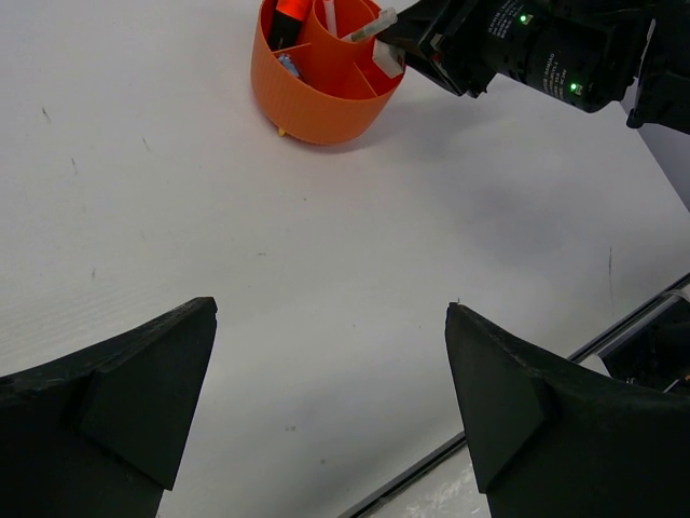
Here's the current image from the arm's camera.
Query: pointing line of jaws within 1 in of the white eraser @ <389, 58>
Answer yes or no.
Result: No.
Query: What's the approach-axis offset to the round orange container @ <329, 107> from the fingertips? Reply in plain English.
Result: Approximately 11 in.
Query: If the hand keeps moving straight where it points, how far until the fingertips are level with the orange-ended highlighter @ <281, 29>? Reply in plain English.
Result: It's 13 in.
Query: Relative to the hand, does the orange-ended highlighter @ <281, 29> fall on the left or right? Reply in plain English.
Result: I'm going with left.
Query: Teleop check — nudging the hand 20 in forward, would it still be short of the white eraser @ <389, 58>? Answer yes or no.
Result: No.
